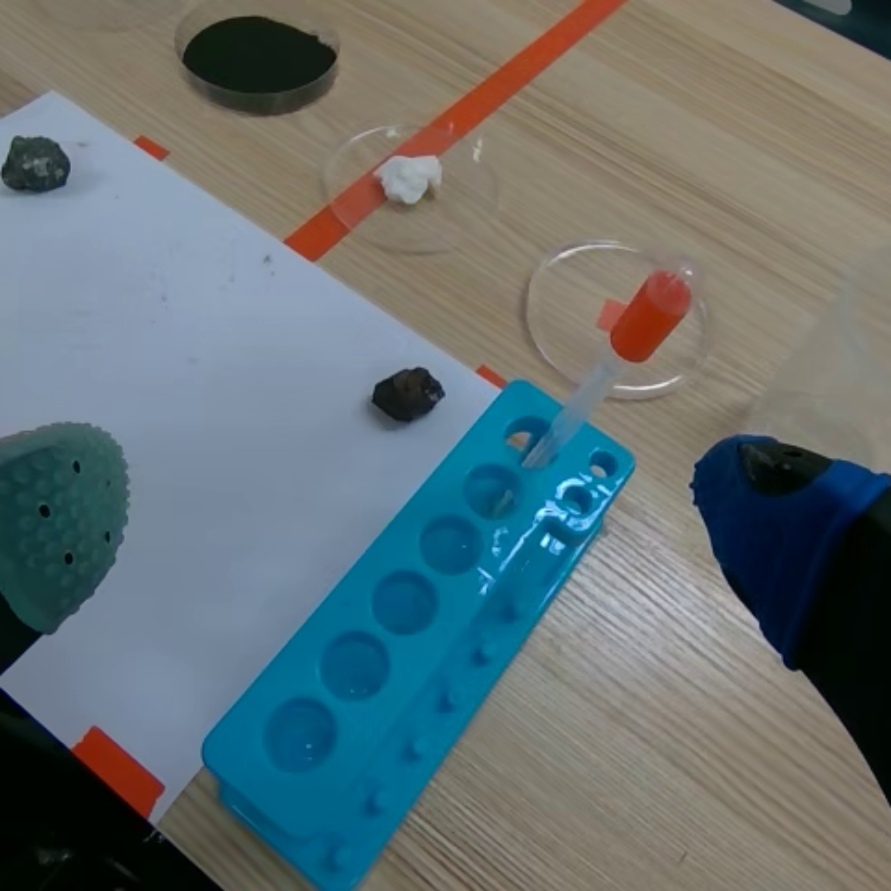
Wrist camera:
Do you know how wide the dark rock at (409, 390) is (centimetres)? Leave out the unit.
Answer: 2.5
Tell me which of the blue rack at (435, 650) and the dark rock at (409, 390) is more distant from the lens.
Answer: dark rock
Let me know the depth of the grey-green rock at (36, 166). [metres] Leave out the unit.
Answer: 0.333
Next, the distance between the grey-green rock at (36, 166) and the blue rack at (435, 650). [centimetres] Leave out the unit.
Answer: 29.9
